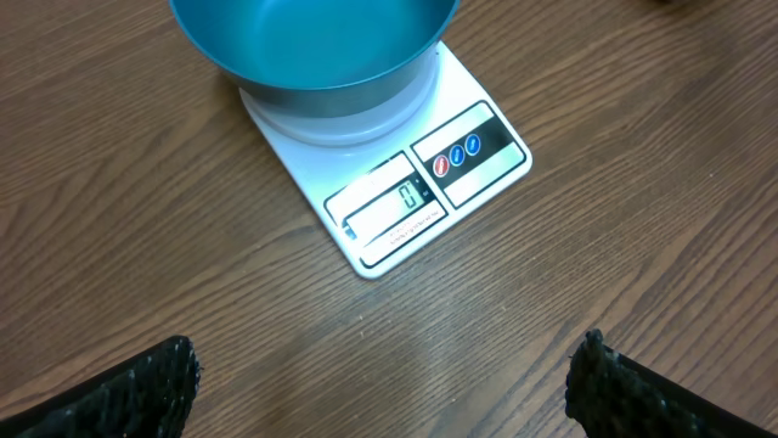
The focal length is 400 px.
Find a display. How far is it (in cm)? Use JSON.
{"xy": [401, 201], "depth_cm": 27.0}
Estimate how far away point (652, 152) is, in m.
0.304
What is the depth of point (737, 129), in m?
0.310
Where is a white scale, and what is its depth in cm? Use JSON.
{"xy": [398, 166], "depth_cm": 27.3}
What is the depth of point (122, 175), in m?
0.291
